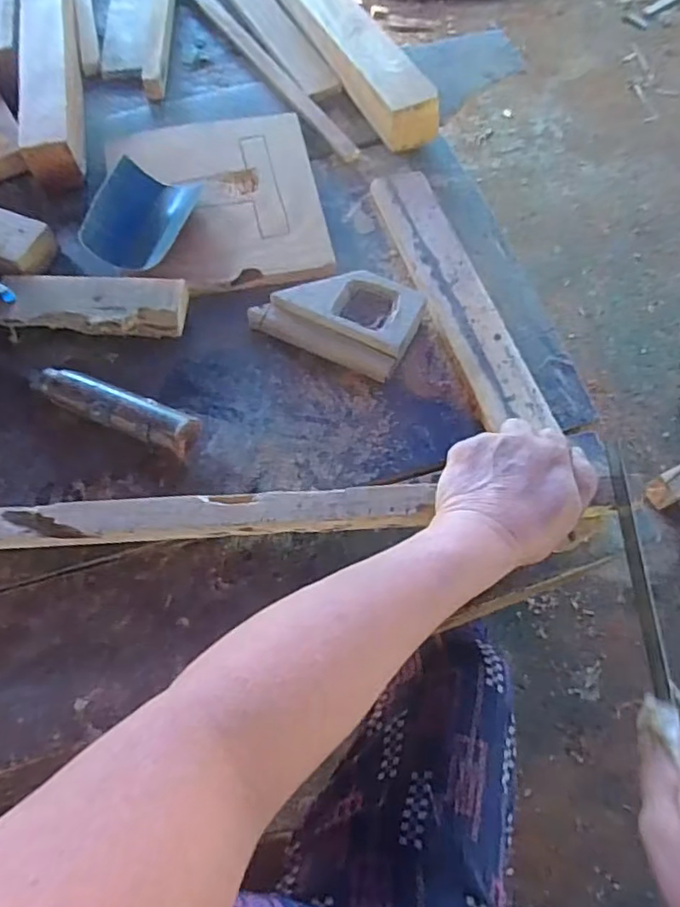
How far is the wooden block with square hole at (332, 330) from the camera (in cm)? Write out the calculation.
Edges: (249, 308), (395, 369)
Actual span ≈ 12.7 cm
Span in the image = √((395 − 249)² + (369 − 308)²) = 158 px
Focal length ≈ 600 px
Depth = focal length × actual span / span in the image = 600 × 12.7 / 158 = 48.2 cm
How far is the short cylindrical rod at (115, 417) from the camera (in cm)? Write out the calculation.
Edges: (36, 373), (194, 441)
Actual span ≈ 12.7 cm
Span in the image = √((194 − 36)² + (441 − 373)²) = 172 px
Depth = focal length × actual span / span in the image = 600 × 12.7 / 172 = 44.3 cm
